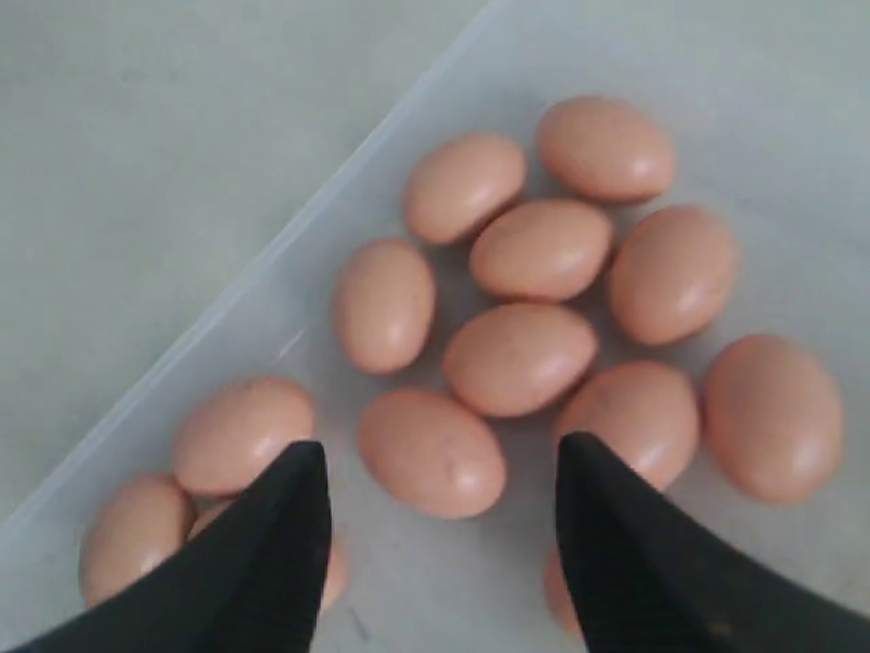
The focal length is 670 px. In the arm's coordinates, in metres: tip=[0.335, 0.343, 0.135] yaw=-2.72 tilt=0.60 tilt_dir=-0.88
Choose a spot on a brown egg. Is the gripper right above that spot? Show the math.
Brown egg: at (771, 400)
Going straight down, the gripper lands at: (492, 471)
Error right in the picture ~ 0.092 m
Error up in the picture ~ 0.025 m
Picture right, in the arm's axes = (cos(yaw), sin(yaw)) = (cos(-2.72), sin(-2.72)) = (-0.912, -0.409)
Picture up, in the arm's axes = (-sin(yaw), cos(yaw)) = (0.409, -0.912)
Move = error right * picture right + error up * picture up = 0.092 * (-0.912, -0.409) + 0.025 * (0.409, -0.912) = (-0.074, -0.060) m
New position = tip + move = (0.335, 0.343) + (-0.074, -0.060) = (0.261, 0.283) m
Length of the move = sqrt((-0.074)**2 + (-0.060)**2) = 0.095 m
Lined up (within 0.02 m)? 0.095 >= 0.02, so no
